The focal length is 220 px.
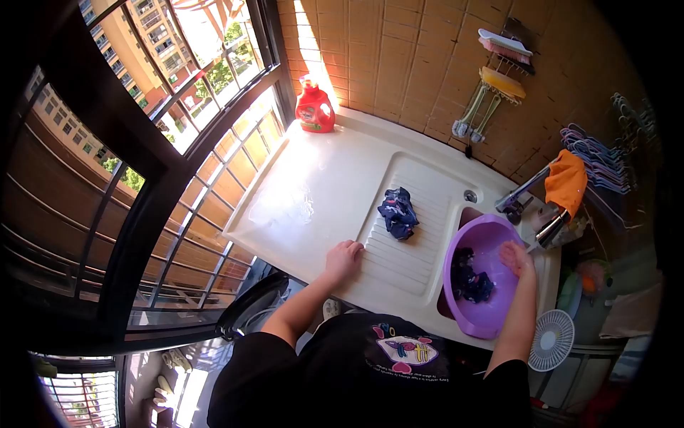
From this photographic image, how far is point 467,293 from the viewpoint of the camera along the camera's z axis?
27.50 inches

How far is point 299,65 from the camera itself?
65.4 centimetres

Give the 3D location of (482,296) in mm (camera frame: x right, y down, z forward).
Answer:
(563, 299, 678)

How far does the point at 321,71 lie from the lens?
649 millimetres

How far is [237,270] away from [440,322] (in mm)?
1781

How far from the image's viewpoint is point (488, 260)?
2.403 ft

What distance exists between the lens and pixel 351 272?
0.58 m

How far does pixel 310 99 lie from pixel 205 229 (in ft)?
4.71

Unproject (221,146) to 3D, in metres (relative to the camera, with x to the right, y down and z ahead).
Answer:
(-0.799, -0.504, 1.301)

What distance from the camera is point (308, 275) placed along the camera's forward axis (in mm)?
609

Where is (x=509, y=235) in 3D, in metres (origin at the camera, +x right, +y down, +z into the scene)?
(0.627, 0.055, 0.617)

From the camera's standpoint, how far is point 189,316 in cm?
126.0

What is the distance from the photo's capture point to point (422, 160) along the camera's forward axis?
0.74 metres

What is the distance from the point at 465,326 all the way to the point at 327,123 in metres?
0.83

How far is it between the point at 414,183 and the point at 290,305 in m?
0.56

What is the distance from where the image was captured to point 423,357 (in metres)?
0.27

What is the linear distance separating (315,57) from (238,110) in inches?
12.45
